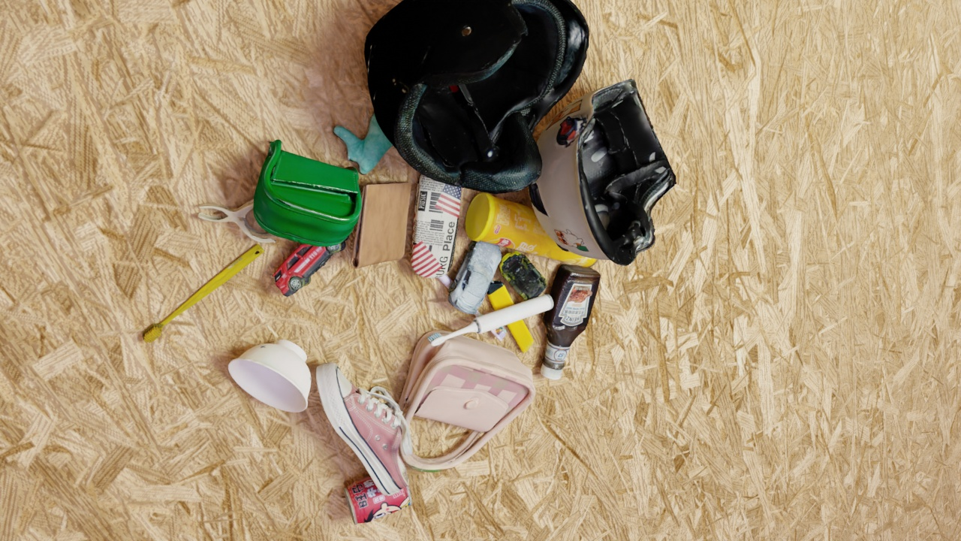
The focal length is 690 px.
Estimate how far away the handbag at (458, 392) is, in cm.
109.6
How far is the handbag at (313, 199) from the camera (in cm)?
87.1
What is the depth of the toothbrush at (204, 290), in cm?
90.2
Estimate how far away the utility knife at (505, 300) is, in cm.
111.1
